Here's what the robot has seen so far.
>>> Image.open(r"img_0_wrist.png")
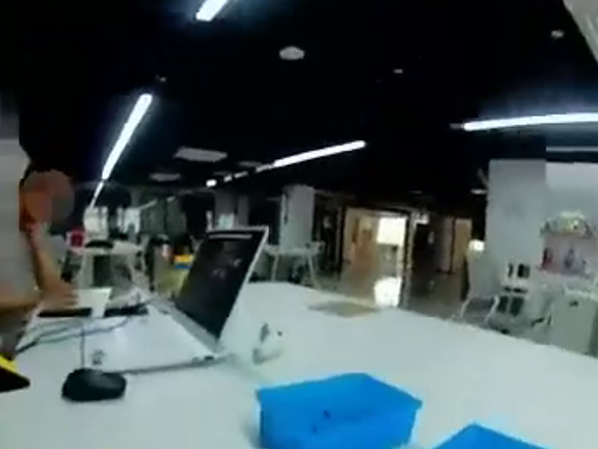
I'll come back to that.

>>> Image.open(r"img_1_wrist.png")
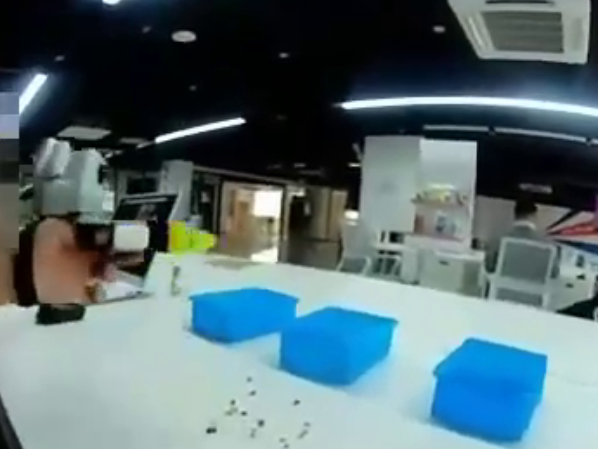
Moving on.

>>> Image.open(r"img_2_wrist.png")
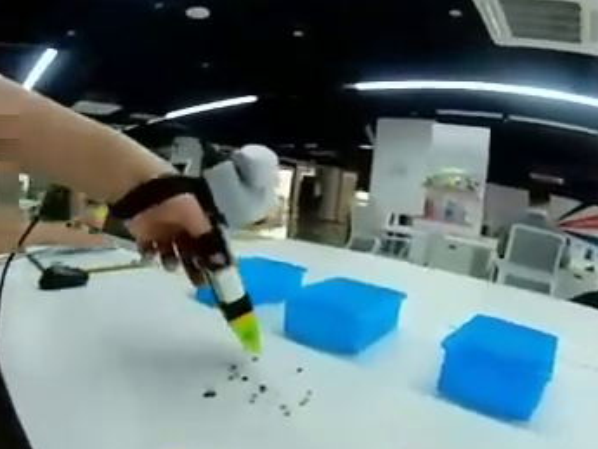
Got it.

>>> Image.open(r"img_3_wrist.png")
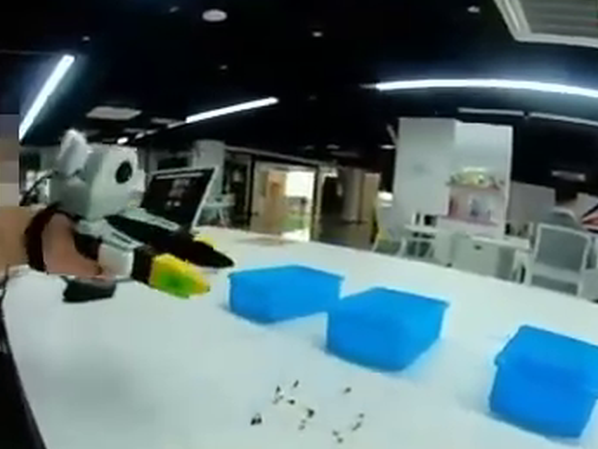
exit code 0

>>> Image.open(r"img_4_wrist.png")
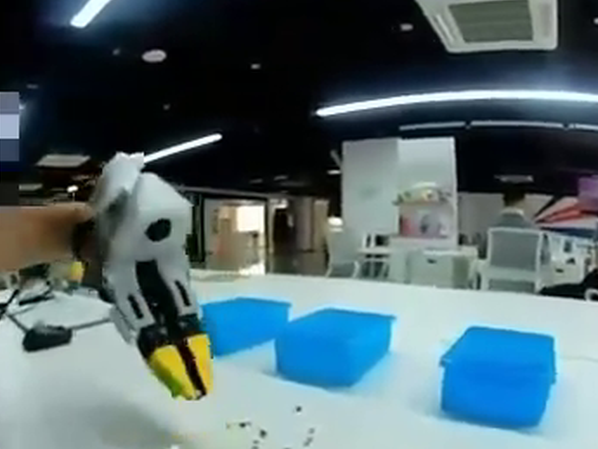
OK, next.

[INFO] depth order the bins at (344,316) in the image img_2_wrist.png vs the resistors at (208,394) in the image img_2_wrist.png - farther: The bins
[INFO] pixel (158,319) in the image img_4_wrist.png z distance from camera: 0.3 m
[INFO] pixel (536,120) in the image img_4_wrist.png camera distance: 4.0 m
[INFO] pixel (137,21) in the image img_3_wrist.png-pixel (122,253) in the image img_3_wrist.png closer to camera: Pixel (122,253) in the image img_3_wrist.png
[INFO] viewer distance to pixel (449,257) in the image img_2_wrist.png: 3.1 m
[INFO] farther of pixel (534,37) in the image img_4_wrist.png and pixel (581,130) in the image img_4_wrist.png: Pixel (581,130) in the image img_4_wrist.png
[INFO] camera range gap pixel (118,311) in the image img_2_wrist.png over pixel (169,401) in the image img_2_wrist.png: 0.2 m
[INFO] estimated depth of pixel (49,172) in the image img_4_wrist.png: 4.7 m
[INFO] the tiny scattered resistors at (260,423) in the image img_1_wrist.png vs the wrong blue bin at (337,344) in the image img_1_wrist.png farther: The wrong blue bin
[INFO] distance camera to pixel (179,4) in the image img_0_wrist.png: 2.3 m
